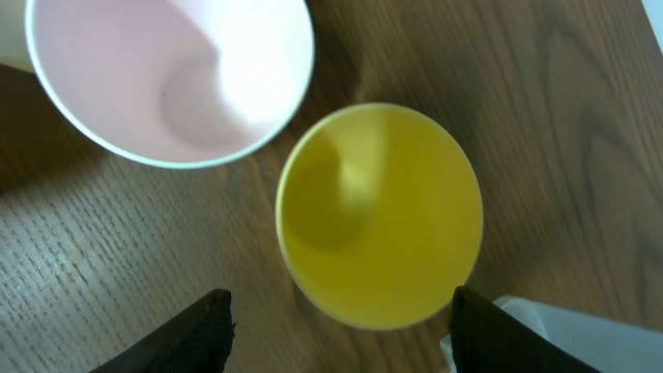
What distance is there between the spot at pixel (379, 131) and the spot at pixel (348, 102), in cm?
About 6.8 centimeters.
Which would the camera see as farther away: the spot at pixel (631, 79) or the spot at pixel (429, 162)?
The spot at pixel (631, 79).
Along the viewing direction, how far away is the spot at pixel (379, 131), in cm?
About 14.0 centimeters.
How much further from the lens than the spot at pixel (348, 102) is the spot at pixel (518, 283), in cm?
About 3.4 centimeters.
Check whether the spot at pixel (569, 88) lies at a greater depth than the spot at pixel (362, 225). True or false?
True.
